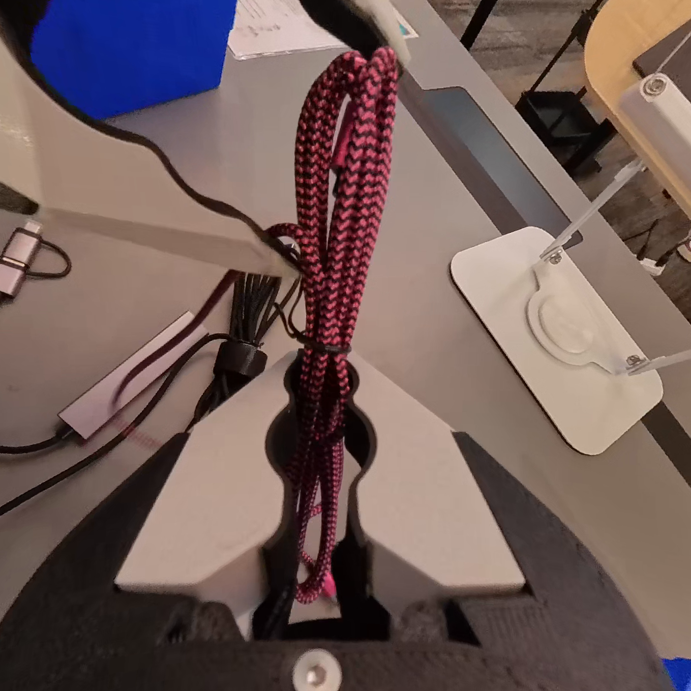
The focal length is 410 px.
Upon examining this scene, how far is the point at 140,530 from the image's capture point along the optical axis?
0.065 metres

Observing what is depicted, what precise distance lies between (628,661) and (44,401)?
0.286 meters

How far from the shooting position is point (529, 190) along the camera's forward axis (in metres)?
0.530

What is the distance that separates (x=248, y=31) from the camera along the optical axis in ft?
1.547

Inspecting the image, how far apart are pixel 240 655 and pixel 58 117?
0.312 ft

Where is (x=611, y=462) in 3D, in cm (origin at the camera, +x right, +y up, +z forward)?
(23.7, -11.1, 37.4)

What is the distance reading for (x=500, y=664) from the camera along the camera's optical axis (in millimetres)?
47

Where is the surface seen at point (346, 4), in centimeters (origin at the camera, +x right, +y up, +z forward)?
(-0.1, 7.3, 10.0)

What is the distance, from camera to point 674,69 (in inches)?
11.60

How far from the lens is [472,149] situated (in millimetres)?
526

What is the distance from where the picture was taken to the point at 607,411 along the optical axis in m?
0.398

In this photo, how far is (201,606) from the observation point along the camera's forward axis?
5.5cm

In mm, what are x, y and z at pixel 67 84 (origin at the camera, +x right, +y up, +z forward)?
(-201, 182, 306)

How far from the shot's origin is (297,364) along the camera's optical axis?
0.397 feet
